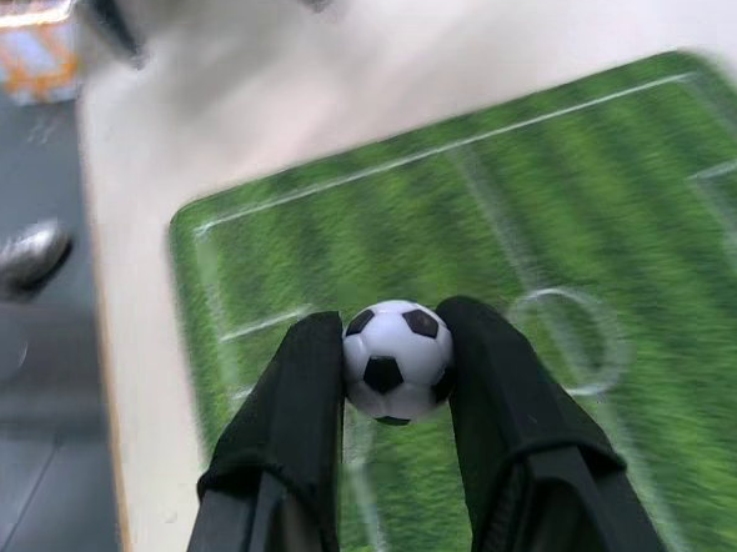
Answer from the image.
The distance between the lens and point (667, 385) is 14.9 cm.
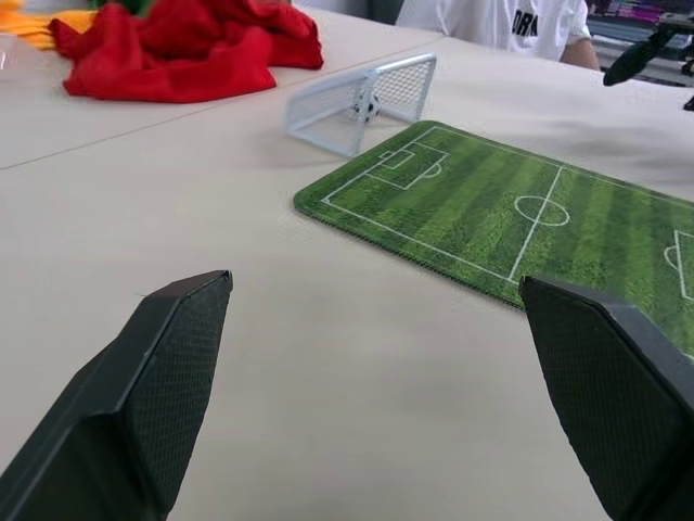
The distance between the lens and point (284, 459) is 11.6 cm.
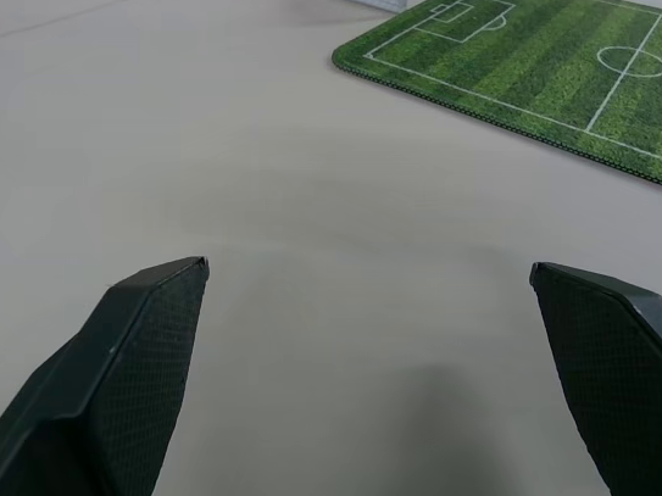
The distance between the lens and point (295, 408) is 10.3 cm.
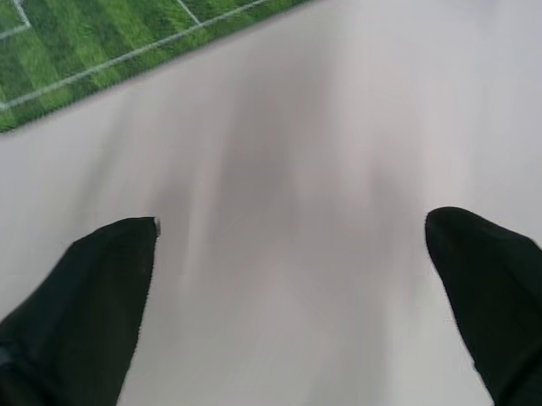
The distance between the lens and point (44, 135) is 15.9 cm.
